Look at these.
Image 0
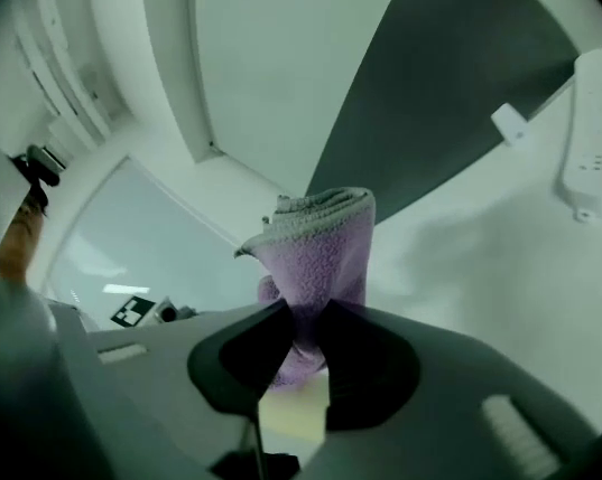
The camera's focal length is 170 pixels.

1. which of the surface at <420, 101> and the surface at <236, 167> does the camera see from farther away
My answer is the surface at <236, 167>.
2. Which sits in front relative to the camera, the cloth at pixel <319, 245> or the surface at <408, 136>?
It's the cloth at pixel <319, 245>.
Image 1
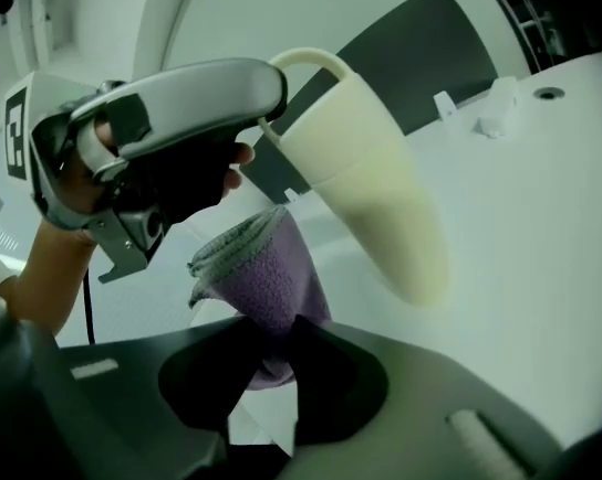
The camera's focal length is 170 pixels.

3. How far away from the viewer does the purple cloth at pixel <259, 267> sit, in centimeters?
8.5 centimetres, roughly.
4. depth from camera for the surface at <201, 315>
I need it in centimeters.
63.0 centimetres.
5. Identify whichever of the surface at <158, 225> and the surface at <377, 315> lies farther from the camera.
The surface at <377, 315>.
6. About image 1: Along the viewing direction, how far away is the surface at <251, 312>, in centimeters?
It's about 8.8 centimetres away.
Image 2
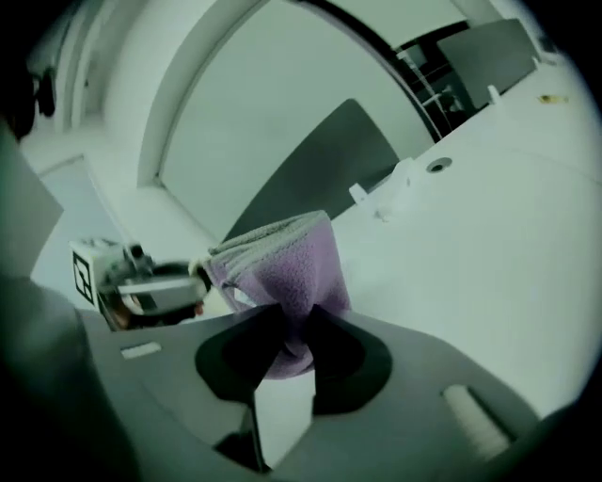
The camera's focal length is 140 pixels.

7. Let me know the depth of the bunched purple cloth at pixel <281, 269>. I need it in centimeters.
Maybe 8.8 centimetres.
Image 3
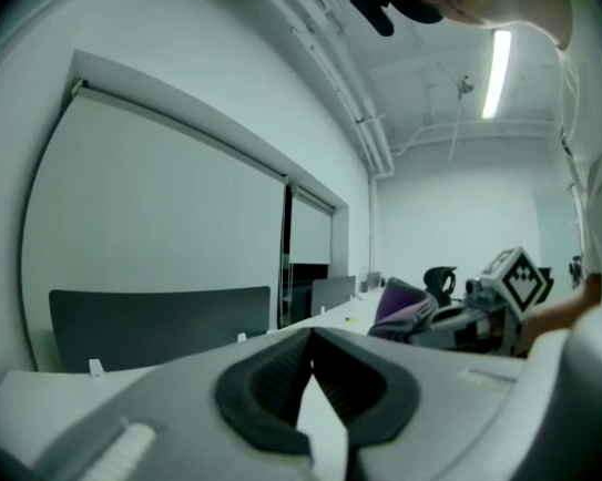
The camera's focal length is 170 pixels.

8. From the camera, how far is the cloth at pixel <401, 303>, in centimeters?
19.2 centimetres or so.
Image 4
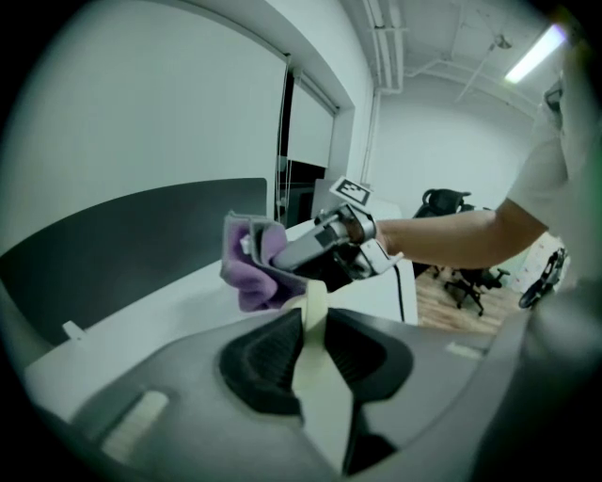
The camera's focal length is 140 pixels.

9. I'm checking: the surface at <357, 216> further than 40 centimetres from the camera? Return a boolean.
false
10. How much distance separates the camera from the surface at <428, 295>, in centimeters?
I'd estimate 142.4 centimetres.
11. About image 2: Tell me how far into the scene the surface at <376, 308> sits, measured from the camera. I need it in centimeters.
Close to 17.5 centimetres.
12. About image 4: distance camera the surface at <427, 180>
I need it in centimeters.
Maybe 199.3 centimetres.
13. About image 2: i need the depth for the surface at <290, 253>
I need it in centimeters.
Maybe 8.8 centimetres.
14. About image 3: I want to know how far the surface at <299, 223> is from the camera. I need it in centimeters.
The camera is 148.2 centimetres from the surface at <299, 223>.
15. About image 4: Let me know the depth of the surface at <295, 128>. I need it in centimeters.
Approximately 86.4 centimetres.
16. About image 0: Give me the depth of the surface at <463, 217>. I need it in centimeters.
Close to 20.2 centimetres.
